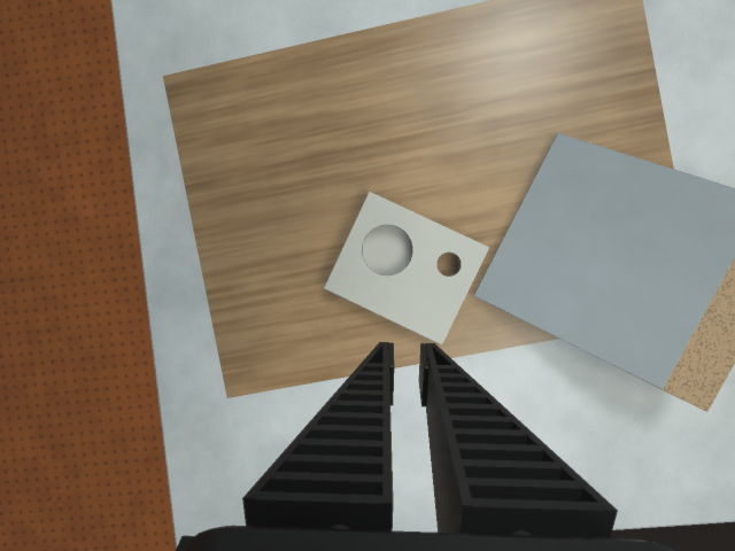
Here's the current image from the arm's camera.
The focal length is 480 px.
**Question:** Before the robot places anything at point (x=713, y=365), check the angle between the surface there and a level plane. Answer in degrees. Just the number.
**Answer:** 0

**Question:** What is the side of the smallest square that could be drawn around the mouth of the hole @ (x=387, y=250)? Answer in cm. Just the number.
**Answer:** 3.3

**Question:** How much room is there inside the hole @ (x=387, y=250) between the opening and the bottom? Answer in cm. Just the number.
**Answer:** 1.1

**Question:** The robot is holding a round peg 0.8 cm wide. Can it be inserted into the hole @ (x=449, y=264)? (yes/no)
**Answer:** Yes

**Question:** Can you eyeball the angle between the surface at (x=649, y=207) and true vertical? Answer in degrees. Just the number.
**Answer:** 68

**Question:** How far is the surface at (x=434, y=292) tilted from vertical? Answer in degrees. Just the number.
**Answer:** 90

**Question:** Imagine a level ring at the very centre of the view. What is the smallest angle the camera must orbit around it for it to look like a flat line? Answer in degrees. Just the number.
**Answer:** 86

